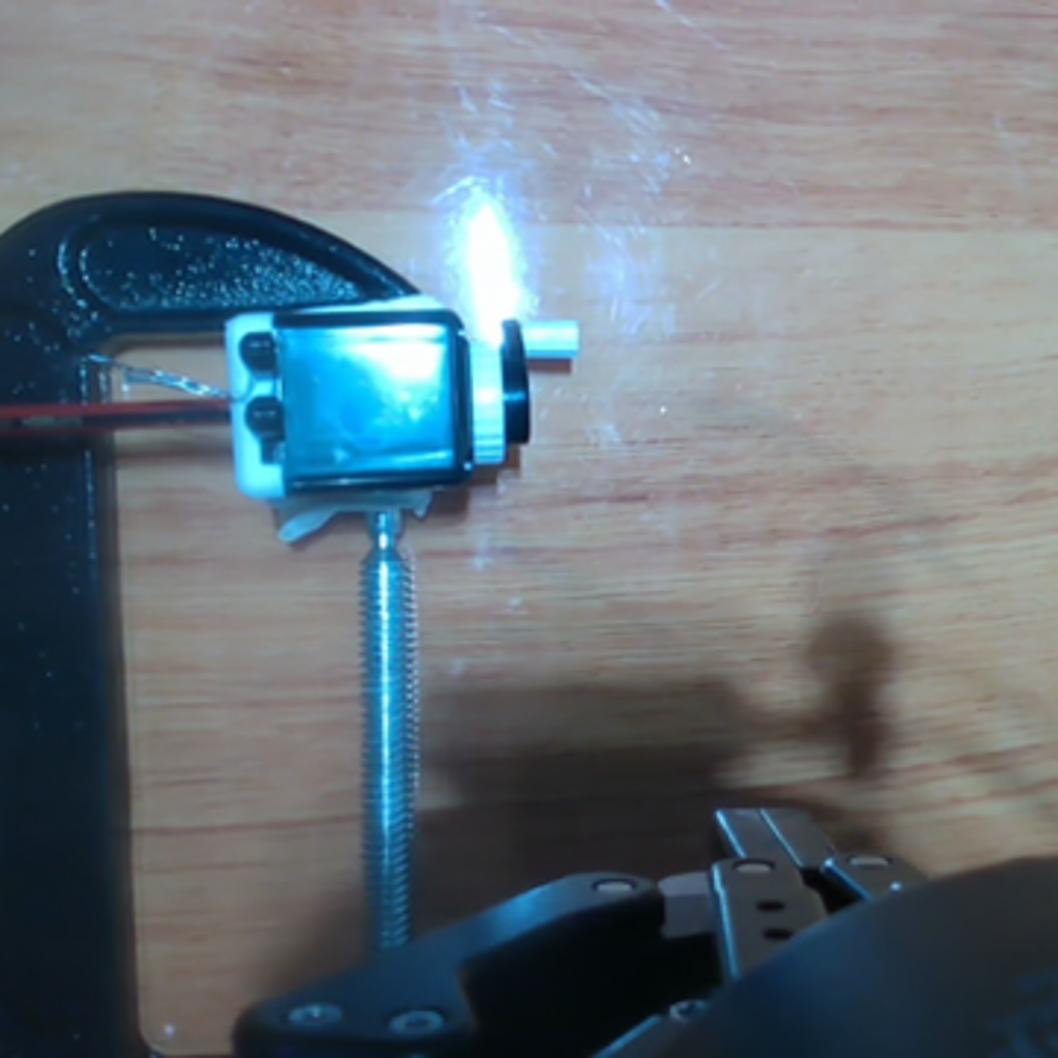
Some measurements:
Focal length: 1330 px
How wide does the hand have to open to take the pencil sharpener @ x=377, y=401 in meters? About 0.046 meters.
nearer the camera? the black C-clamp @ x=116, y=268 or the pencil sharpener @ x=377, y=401 The pencil sharpener, I think.
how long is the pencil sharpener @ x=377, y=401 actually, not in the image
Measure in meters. Roughly 0.077 meters at its longest.
